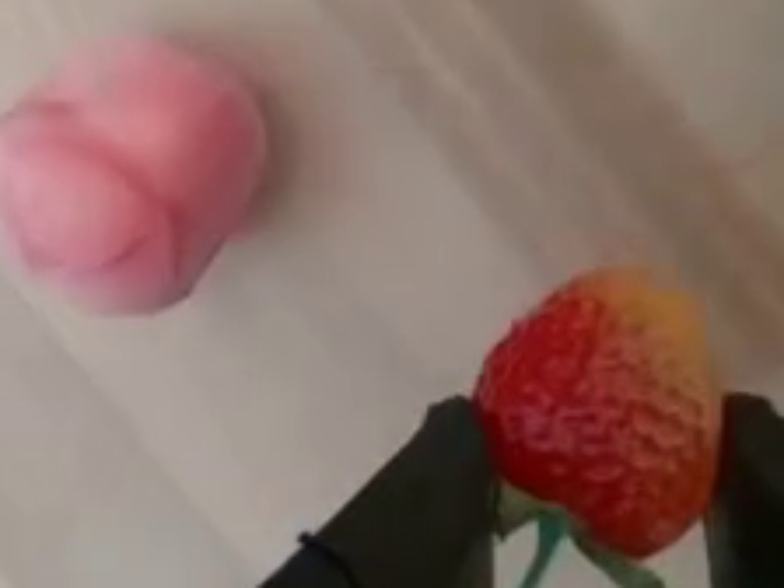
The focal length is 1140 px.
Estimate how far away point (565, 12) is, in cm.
11.9
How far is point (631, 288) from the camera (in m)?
0.103
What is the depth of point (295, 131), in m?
0.137
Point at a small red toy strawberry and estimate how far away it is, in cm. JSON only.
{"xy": [596, 407], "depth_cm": 9.5}
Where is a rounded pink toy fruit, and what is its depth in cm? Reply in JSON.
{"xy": [124, 173], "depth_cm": 12.2}
